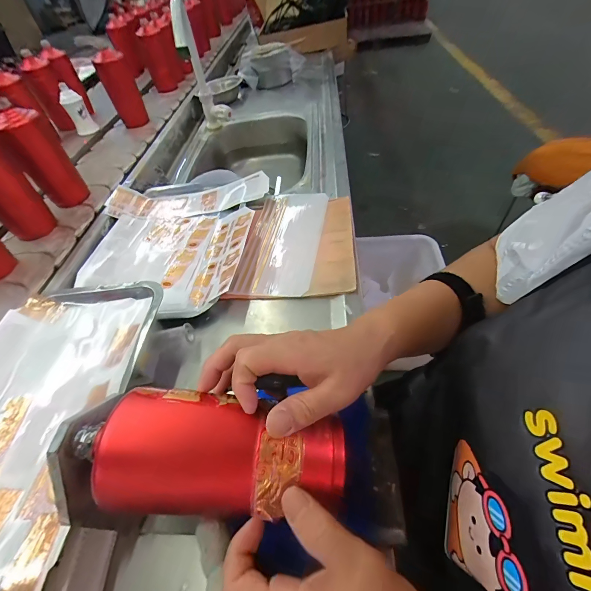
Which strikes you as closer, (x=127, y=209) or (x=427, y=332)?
(x=427, y=332)

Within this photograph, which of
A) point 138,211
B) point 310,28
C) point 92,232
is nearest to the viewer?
point 92,232

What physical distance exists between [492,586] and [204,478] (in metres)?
0.207

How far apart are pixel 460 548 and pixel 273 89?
119.3 centimetres

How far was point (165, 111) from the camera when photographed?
3.138ft

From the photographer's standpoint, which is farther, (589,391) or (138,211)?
(138,211)

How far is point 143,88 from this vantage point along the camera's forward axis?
3.480 ft

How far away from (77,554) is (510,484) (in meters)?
0.334

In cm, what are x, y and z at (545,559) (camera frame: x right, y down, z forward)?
(14.4, 15.2, 17.8)

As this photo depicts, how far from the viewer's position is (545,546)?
178 millimetres

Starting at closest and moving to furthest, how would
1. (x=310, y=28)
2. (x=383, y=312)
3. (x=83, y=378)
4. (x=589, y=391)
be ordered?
(x=589, y=391), (x=383, y=312), (x=83, y=378), (x=310, y=28)

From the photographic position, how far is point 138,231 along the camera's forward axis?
23.31 inches

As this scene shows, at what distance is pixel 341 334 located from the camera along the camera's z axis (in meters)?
0.245

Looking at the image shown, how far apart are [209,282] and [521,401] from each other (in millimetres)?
402

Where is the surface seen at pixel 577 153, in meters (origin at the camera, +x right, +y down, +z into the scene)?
(0.935, -0.469, 1.025)

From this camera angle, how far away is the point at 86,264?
526mm

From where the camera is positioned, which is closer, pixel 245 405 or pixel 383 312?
pixel 245 405

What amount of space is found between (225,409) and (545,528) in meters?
0.209

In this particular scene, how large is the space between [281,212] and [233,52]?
48.37 inches

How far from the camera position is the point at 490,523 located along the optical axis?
0.214 m

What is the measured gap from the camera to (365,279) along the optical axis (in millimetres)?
1221

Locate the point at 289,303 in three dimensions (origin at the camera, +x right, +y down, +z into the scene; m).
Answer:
(-0.009, 0.012, 0.433)

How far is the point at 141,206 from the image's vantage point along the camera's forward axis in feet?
2.124
